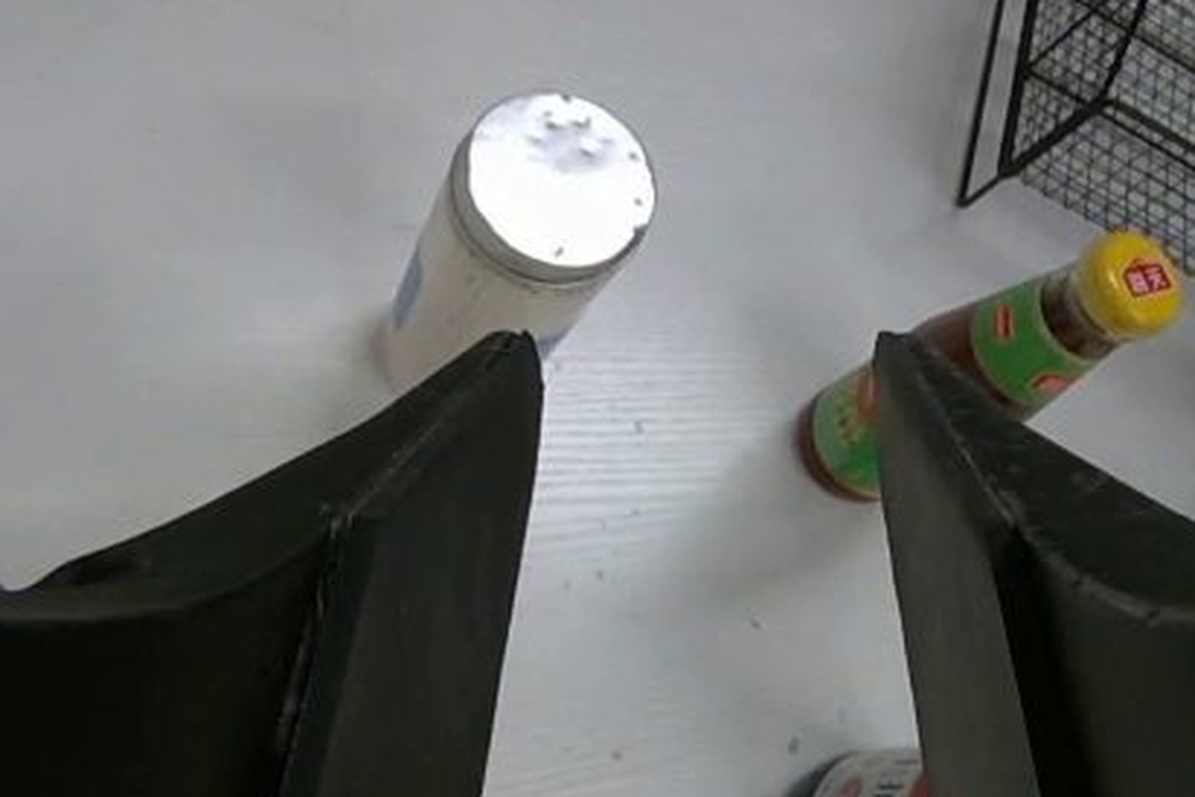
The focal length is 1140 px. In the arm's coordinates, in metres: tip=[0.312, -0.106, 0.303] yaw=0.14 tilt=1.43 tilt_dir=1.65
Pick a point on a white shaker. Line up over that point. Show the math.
White shaker: at (545, 205)
Going straight down, the gripper lands at: (380, 678)
Error right in the image ≈ 0.006 m
Error up in the image ≈ 0.101 m
Image right, in the arm's axes = (cos(yaw), sin(yaw)) = (cos(0.14), sin(0.14)) = (0.990, 0.140)
Image up, in the arm's axes = (-sin(yaw), cos(yaw)) = (-0.140, 0.990)
Move = error right × image right + error up × image up = 0.006 × (0.990, 0.140) + 0.101 × (-0.140, 0.990) = (-0.008, 0.101) m
New position = tip + move = (0.312, -0.106) + (-0.008, 0.101) = (0.304, -0.005) m
Length of the move = √((-0.008)² + 0.101²) = 0.101 m
Already lined up (within 0.02 m)? 0.101 ≥ 0.02, so no
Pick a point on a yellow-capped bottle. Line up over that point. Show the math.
Yellow-capped bottle: at (1042, 330)
Going straight down, the gripper lands at: (380, 678)
Error right in the image ≈ 0.171 m
Error up in the image ≈ 0.096 m
Image right, in the arm's axes = (cos(yaw), sin(yaw)) = (cos(0.14), sin(0.14)) = (0.990, 0.140)
Image up, in the arm's axes = (-sin(yaw), cos(yaw)) = (-0.140, 0.990)
Move = error right × image right + error up × image up = 0.171 × (0.990, 0.140) + 0.096 × (-0.140, 0.990) = (0.156, 0.119) m
New position = tip + move = (0.312, -0.106) + (0.156, 0.119) = (0.468, 0.013) m
Length of the move = √(0.156² + 0.119²) = 0.196 m
Already lined up (within 0.02 m)? 0.196 ≥ 0.02, so no
